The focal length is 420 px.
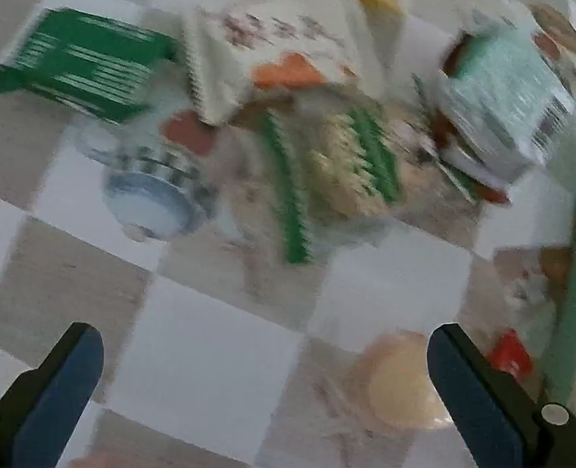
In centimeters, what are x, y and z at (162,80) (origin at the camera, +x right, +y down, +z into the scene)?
(-5.9, -7.3, 18.2)

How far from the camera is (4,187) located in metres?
0.161

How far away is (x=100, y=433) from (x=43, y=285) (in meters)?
0.069

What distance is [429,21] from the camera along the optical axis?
21.2 centimetres

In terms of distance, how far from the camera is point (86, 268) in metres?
0.161

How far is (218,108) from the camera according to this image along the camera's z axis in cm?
17.5

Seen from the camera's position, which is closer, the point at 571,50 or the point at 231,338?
the point at 231,338

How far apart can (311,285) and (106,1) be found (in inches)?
7.25

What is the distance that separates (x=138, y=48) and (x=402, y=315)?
0.164 m

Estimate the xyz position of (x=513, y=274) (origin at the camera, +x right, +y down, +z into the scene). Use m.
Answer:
(0.116, 0.022, 0.190)

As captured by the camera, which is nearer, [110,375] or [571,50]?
[110,375]

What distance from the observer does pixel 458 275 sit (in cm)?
18.6

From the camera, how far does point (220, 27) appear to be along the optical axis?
170 millimetres

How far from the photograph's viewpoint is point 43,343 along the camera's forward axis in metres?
0.152

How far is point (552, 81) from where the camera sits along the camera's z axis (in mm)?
154

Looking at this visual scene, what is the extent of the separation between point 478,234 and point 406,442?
0.105 meters

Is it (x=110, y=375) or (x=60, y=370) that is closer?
(x=60, y=370)

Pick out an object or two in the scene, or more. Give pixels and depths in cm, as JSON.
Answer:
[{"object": "small red packet", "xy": [510, 353], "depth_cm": 17.6}, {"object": "green packet", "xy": [81, 65], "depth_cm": 15.0}, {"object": "round bun", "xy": [399, 384], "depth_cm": 17.2}, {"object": "cream packet", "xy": [284, 52], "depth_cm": 17.2}, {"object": "mint packet", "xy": [500, 93], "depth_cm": 14.8}, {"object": "green-striped cracker packet", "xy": [332, 168], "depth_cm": 16.0}]
